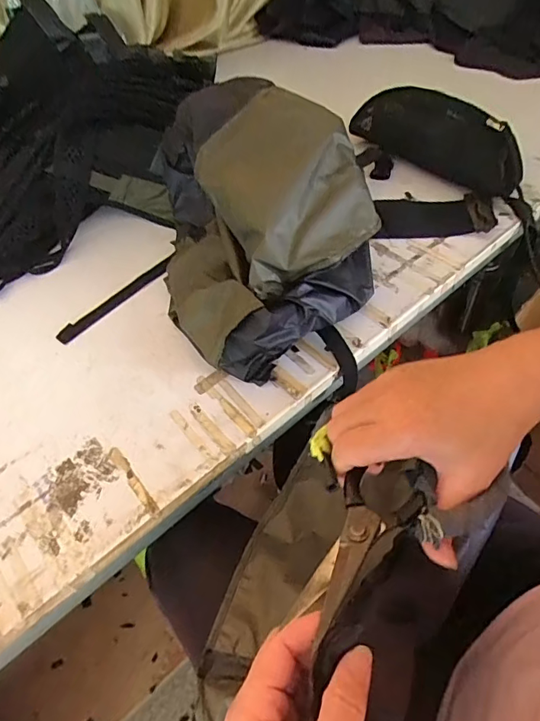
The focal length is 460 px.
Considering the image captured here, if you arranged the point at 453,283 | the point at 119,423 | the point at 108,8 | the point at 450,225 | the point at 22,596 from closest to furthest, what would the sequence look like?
the point at 22,596, the point at 119,423, the point at 453,283, the point at 450,225, the point at 108,8

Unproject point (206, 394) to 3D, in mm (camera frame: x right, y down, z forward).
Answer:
(-69, 37, 493)

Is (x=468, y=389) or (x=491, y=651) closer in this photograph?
(x=468, y=389)

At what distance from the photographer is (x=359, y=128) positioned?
769mm

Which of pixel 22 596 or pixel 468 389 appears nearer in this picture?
pixel 468 389

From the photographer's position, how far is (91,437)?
1.540 ft

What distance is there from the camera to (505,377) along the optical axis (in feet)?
0.900

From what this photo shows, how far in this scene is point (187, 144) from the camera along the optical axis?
58.2cm

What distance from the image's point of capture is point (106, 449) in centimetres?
46.1

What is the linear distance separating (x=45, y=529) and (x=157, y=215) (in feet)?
1.449

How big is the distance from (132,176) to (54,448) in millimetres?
391

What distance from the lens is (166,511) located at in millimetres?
422

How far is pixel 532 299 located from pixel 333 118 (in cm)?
49.3

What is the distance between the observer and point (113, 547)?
40.3 cm

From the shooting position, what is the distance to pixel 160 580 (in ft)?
1.547

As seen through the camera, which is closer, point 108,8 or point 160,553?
point 160,553

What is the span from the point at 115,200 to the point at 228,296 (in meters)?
0.309

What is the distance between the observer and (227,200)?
510mm

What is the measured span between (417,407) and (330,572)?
0.107 meters

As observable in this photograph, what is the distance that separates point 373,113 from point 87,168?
0.449 meters

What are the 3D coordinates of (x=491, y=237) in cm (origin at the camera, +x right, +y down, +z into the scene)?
(29.0, -16.1, 60.1)

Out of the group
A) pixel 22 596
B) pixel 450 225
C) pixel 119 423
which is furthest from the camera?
pixel 450 225

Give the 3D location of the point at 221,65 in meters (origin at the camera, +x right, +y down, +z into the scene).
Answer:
(-0.121, -0.729, 1.134)
